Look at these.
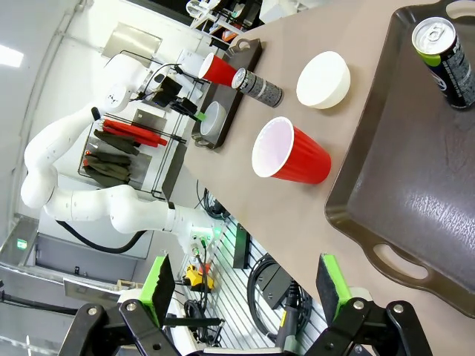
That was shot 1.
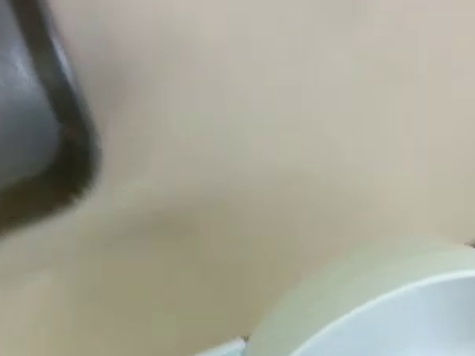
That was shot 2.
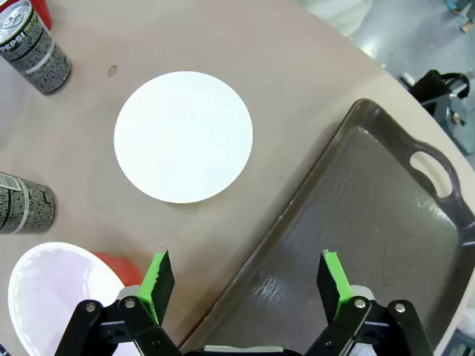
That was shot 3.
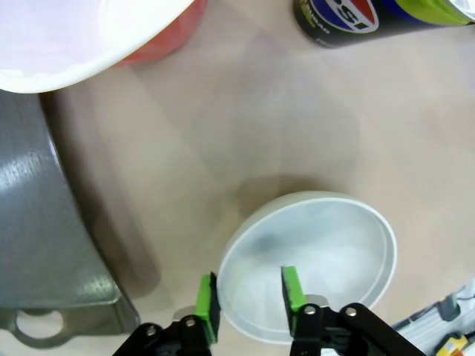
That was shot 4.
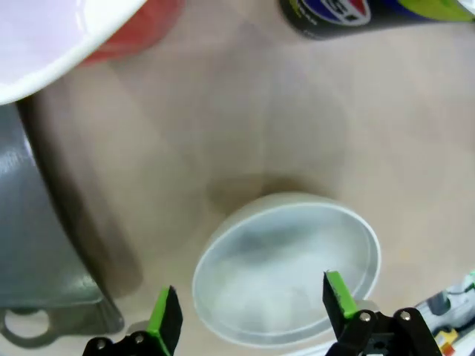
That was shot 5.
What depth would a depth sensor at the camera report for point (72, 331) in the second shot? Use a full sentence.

The range from the camera to point (72, 331) in the second shot is 30.8 centimetres.

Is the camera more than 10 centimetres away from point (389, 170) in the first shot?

Yes

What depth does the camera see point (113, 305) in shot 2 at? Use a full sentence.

Point (113, 305) in shot 2 is at a depth of 30.9 centimetres.

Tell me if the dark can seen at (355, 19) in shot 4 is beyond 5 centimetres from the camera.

Yes

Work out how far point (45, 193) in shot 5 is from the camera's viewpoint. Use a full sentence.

Measured from the camera, point (45, 193) in shot 5 is 15.5 centimetres away.

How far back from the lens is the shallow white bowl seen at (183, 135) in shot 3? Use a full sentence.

The distance from the camera to the shallow white bowl seen at (183, 135) in shot 3 is 21.6 centimetres.

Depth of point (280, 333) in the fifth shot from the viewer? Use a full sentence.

Point (280, 333) in the fifth shot has a depth from the camera of 17.0 centimetres.

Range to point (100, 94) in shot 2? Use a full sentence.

The camera's distance to point (100, 94) in shot 2 comes out to 28.4 centimetres.

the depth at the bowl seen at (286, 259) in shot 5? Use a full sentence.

The depth of the bowl seen at (286, 259) in shot 5 is 18.7 centimetres.

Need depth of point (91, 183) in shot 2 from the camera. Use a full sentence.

The estimated depth of point (91, 183) in shot 2 from the camera is 26.5 centimetres.

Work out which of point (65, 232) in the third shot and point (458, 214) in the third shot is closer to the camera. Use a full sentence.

Weighing point (65, 232) in the third shot against point (458, 214) in the third shot for camera distance, the nearer is point (65, 232) in the third shot.

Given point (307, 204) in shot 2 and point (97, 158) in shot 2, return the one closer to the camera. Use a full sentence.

Looking at point (307, 204) in shot 2 and point (97, 158) in shot 2, the camera sits closer to point (97, 158) in shot 2.

